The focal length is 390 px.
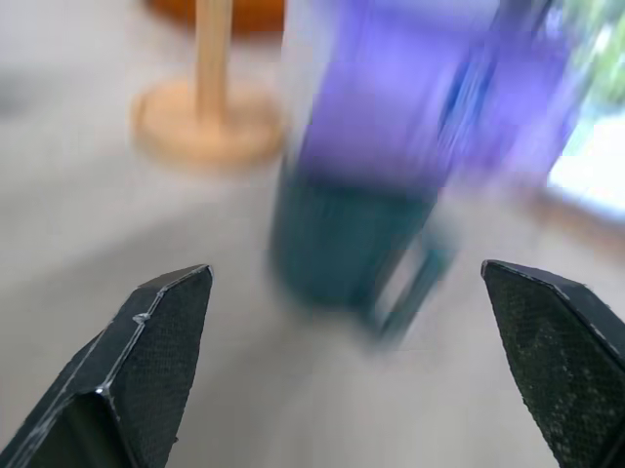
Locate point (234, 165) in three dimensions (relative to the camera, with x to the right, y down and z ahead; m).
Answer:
(-0.051, -0.048, 0.271)

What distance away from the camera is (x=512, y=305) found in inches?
3.44

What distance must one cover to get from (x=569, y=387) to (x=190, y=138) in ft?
0.830

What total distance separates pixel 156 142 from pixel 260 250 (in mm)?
117

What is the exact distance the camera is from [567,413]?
6.8cm

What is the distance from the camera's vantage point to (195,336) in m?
0.090

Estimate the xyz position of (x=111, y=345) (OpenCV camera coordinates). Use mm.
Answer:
(-32, 18, 62)

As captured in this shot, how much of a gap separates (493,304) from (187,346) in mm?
75

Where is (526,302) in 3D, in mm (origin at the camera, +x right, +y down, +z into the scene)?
(47, 15, 81)

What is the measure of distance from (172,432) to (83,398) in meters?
0.025

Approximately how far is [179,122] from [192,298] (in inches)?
8.64

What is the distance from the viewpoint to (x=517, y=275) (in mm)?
86

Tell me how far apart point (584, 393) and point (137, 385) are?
74 mm

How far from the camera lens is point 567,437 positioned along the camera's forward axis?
0.068 metres

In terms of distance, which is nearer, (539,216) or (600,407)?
(600,407)

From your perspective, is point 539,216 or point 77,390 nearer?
point 77,390

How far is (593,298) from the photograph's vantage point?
0.071 m

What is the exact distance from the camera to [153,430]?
67mm

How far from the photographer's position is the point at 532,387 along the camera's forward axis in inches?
3.10

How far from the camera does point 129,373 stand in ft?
0.198
